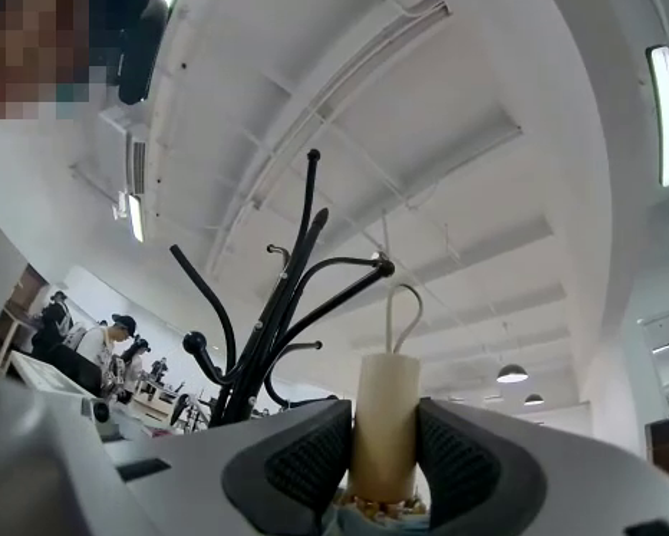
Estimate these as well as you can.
Could you check which is nearer to the camera, the cream handle @ <388, 421> or the spot at pixel <349, 109>?
(a) the spot at pixel <349, 109> (b) the cream handle @ <388, 421>
(b) the cream handle @ <388, 421>
Camera-wise, the spot at pixel <508, 138> or the spot at pixel <483, 364>, which is closer?
(a) the spot at pixel <508, 138> (b) the spot at pixel <483, 364>
(a) the spot at pixel <508, 138>
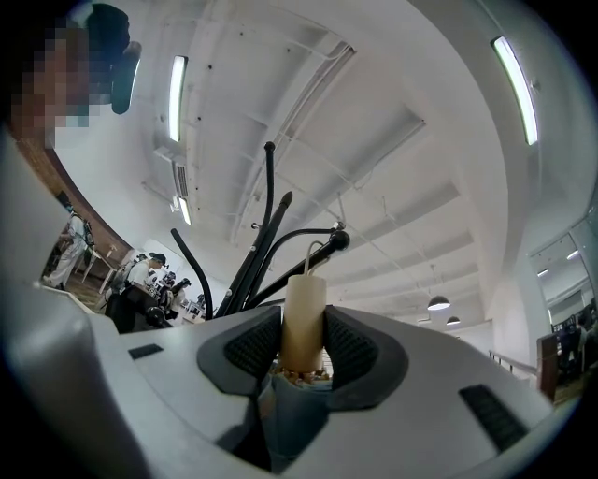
Could you check which is nearer to the camera, the cream handle @ <305, 314> or the spot at pixel <335, 108>?
(a) the cream handle @ <305, 314> (b) the spot at pixel <335, 108>
(a) the cream handle @ <305, 314>
Camera-wise, the spot at pixel <290, 173> or the spot at pixel <249, 119>, which is closer?
(a) the spot at pixel <249, 119> (b) the spot at pixel <290, 173>
(a) the spot at pixel <249, 119>
